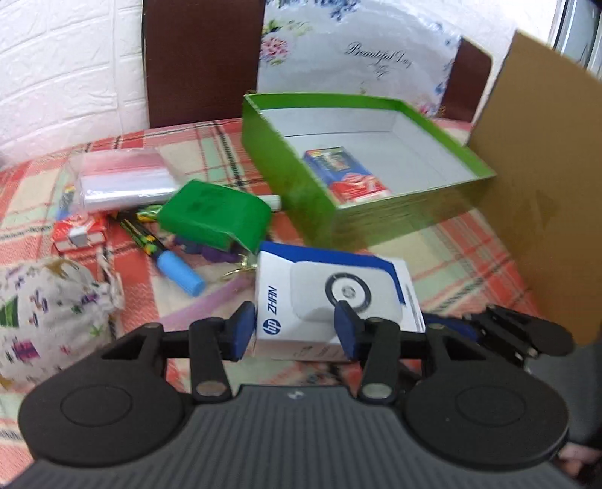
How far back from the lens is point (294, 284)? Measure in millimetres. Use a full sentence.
The range from the camera to point (294, 284) is 169 mm.
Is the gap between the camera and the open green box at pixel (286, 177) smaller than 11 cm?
no
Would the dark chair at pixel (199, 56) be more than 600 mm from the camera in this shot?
no
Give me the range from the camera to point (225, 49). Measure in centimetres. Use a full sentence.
Point (225, 49) is at a depth of 32.0 cm.
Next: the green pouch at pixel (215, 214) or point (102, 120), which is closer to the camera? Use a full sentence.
In the comparison between the green pouch at pixel (215, 214) and point (102, 120), the closer to the camera is the green pouch at pixel (215, 214).
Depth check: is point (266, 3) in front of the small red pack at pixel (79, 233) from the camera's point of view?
no
